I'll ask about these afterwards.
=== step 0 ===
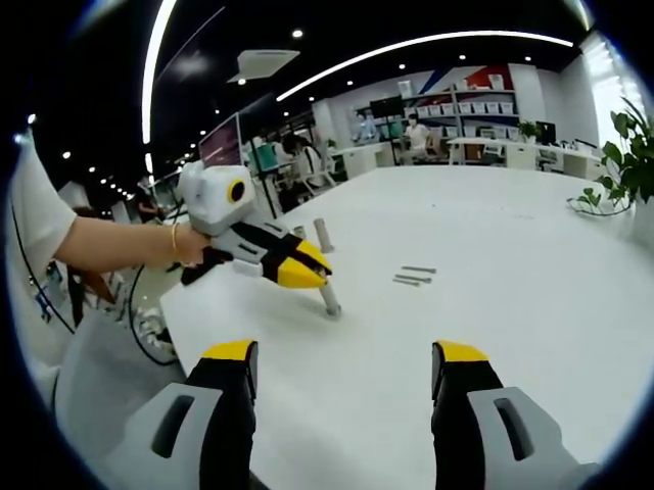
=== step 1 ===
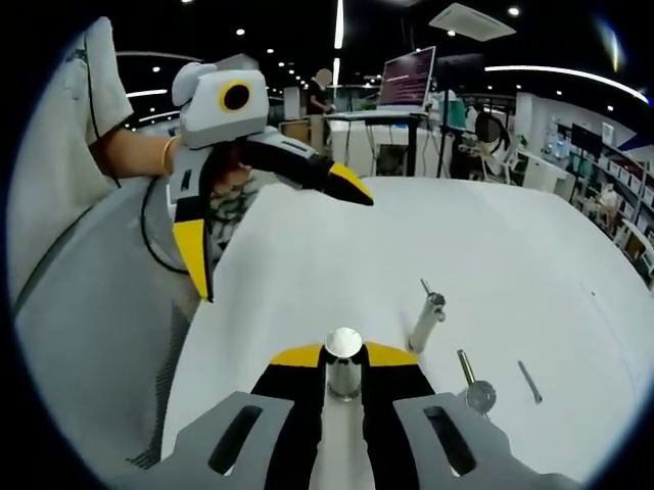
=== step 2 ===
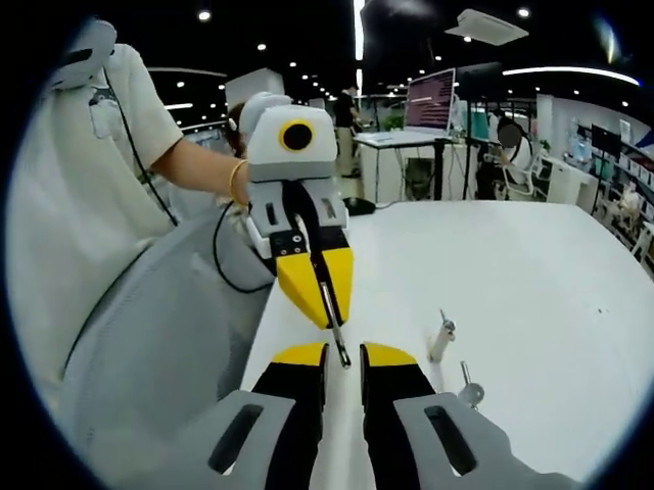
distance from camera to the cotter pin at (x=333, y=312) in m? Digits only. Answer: 0.12
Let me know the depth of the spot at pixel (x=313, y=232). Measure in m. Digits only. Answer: 0.16
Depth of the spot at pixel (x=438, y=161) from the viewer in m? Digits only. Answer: 0.76
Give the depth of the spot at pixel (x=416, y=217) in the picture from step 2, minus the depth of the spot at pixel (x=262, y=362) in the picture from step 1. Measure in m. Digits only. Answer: 0.33
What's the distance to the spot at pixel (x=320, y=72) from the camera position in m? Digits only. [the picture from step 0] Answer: 3.54
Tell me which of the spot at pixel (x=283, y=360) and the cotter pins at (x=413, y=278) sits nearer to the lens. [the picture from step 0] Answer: spot at pixel (x=283, y=360)
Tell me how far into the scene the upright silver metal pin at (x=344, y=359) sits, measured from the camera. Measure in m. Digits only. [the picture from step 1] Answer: 0.10
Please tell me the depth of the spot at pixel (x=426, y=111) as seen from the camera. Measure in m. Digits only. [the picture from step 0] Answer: 4.00
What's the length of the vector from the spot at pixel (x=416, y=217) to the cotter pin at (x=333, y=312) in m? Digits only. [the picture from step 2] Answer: 0.43
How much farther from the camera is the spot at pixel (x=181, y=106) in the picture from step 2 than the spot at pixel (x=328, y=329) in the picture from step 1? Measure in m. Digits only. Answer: 2.78
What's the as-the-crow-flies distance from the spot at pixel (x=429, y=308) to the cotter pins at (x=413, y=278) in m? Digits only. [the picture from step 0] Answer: 0.06
